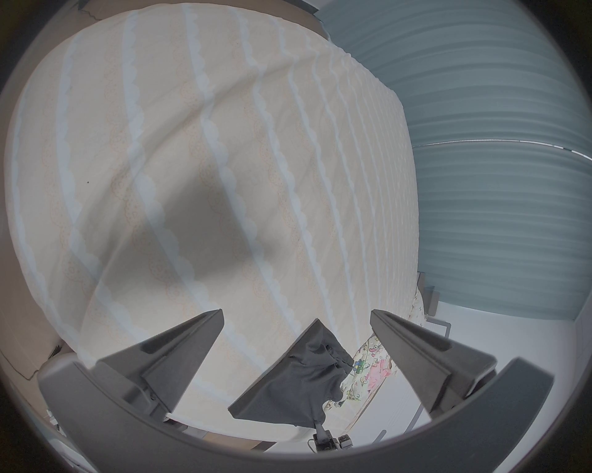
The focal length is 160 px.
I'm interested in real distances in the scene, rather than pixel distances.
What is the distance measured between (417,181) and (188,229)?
1.575 m

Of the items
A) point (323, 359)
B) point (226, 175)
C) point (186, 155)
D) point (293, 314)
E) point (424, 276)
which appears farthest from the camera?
point (424, 276)

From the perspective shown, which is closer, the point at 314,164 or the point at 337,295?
the point at 314,164

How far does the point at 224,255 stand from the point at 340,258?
212 millimetres

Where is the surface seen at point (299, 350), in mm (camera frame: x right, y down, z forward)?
(8, 188, 228)

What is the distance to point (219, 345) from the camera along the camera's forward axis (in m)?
0.153

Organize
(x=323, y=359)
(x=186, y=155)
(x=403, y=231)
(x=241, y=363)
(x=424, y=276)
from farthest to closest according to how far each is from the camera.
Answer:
(x=424, y=276), (x=403, y=231), (x=323, y=359), (x=241, y=363), (x=186, y=155)

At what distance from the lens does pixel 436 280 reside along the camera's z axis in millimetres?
1368

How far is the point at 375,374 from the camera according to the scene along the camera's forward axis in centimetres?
44.5

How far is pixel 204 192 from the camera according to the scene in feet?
0.442

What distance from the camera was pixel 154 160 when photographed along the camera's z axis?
0.328 feet

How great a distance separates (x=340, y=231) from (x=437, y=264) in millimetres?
1736

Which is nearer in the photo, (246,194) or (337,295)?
(246,194)

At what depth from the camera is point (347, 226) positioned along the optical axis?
0.982 ft

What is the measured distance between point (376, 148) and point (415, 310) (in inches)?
55.53

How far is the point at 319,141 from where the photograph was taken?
0.231 meters

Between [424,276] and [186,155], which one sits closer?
[186,155]

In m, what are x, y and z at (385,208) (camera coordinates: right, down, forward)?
(0.271, -0.084, 0.437)

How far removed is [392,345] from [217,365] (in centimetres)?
19.7

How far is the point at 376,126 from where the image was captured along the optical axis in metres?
0.391

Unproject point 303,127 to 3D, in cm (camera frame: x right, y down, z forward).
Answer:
(1.3, -16.0, 20.7)

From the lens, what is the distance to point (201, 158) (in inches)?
5.03

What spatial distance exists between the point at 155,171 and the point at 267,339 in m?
0.234
